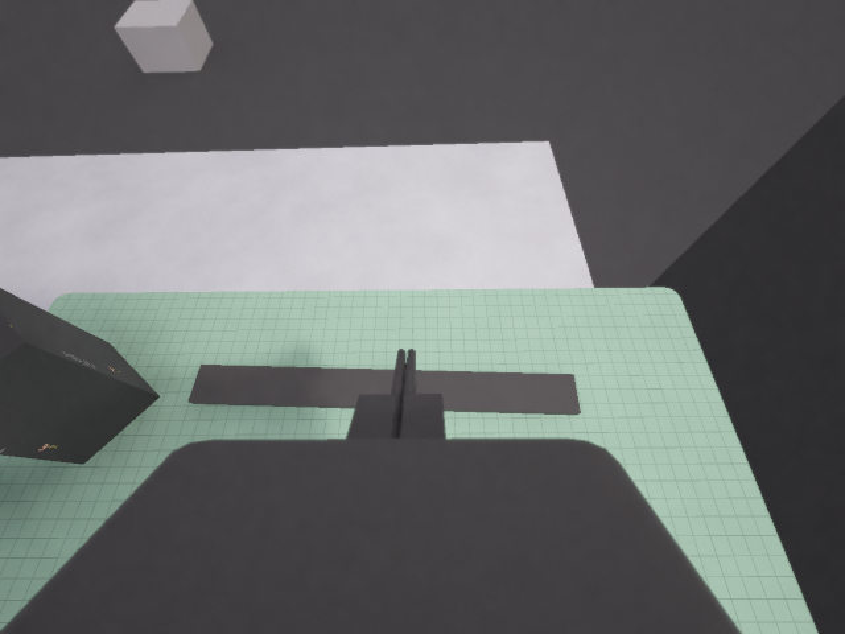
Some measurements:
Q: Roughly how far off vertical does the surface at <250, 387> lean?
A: 90 deg.
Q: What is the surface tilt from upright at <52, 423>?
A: 0 deg.
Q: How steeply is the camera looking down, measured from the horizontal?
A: 62 deg.
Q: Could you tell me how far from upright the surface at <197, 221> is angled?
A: 90 deg.
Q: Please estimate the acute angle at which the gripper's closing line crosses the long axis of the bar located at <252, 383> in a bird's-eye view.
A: 2 deg.
